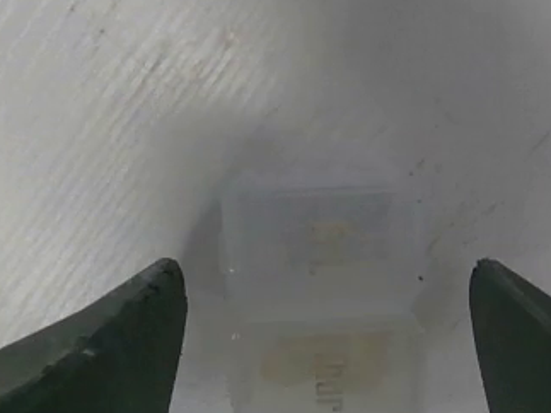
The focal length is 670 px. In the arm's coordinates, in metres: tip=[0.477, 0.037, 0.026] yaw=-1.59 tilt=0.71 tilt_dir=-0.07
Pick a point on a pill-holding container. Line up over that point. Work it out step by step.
Pill-holding container: at (323, 256)
Spot straight below the gripper: (327, 262)
Gap right in the image ≈ -0.001 m
Gap up in the image ≈ 0.001 m
Image right, in the arm's axes = (cos(yaw), sin(yaw)) = (cos(-1.59), sin(-1.59)) = (-0.019, -1.000)
Image up, in the arm's axes = (-sin(yaw), cos(yaw)) = (1.000, -0.019)
Move = gap right * image right + gap up * image up = -0.001 * (-0.019, -1.000) + 0.001 * (1.000, -0.019) = (0.001, 0.001) m
Goal = tip + move = (0.477, 0.037) + (0.001, 0.001) = (0.478, 0.038) m
Distance to move = sqrt(0.001^2 + 0.001^2) = 0.001 m
Lined up before moving (within 0.02 m)? 0.001 < 0.02, so yes
